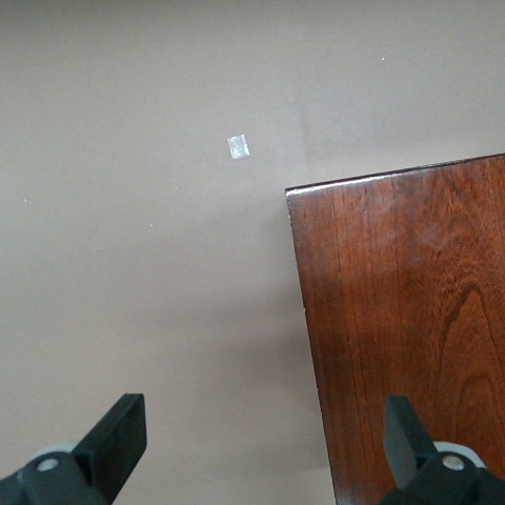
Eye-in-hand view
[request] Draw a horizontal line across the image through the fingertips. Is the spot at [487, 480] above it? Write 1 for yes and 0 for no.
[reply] 0
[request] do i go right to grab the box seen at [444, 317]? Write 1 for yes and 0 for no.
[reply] 1
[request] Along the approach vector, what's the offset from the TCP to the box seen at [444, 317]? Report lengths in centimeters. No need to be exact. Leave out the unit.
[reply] 22
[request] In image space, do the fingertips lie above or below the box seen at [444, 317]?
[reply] below
